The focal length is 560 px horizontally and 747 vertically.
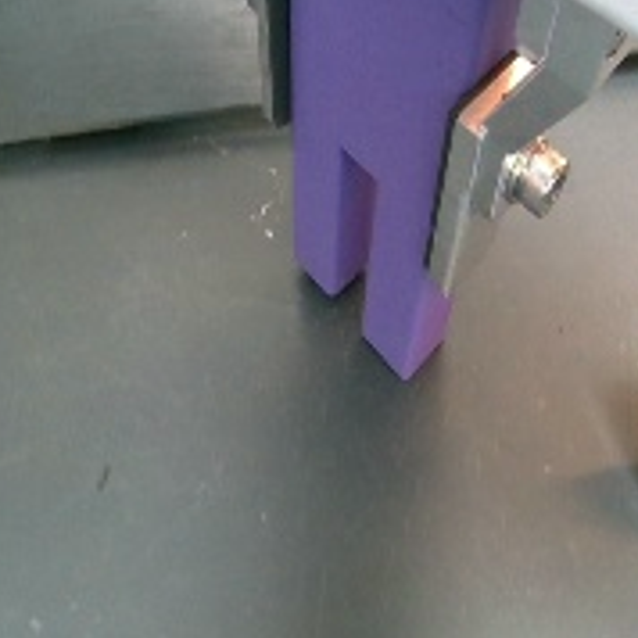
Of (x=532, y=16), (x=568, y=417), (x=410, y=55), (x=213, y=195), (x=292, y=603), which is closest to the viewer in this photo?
(x=532, y=16)

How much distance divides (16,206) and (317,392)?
0.447 feet

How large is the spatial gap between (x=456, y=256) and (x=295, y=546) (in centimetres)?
7.0

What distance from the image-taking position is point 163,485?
0.524ft

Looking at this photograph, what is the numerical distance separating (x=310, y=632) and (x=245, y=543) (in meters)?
0.024

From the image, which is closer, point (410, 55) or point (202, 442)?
point (410, 55)

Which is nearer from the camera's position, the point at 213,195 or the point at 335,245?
the point at 335,245

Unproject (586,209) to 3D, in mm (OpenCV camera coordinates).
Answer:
(100, -31, 205)

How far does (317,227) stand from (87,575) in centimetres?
10.0

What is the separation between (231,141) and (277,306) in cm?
7.3

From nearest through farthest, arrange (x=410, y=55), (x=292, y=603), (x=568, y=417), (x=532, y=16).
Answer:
(x=532, y=16) < (x=410, y=55) < (x=292, y=603) < (x=568, y=417)

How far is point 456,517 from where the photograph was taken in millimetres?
151

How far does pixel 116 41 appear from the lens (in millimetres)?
225

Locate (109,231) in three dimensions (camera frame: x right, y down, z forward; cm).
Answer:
(-7.8, -2.5, 21.0)

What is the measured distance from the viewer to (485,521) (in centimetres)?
15.0

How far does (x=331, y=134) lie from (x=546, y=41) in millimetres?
70

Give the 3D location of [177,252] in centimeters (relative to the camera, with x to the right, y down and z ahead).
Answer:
(-5.1, -1.8, 20.3)

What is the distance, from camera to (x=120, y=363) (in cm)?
18.1

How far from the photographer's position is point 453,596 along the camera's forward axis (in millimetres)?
142

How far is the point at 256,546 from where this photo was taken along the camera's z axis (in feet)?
0.493

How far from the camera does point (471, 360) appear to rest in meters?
0.175

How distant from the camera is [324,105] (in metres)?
0.153

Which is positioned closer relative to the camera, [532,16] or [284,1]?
[532,16]
